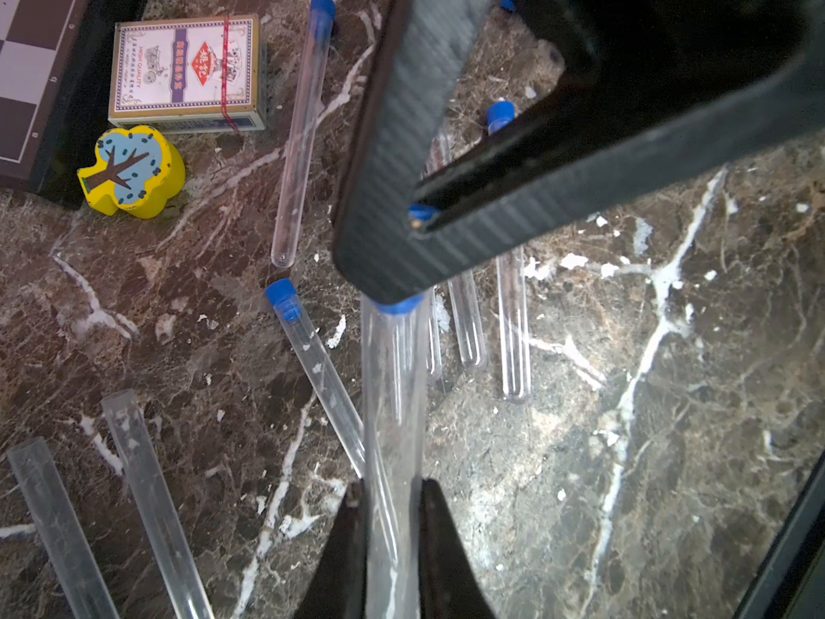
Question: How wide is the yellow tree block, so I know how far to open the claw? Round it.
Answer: 6 cm.

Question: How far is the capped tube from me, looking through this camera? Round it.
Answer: 19 cm.

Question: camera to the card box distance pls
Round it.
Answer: 21 cm.

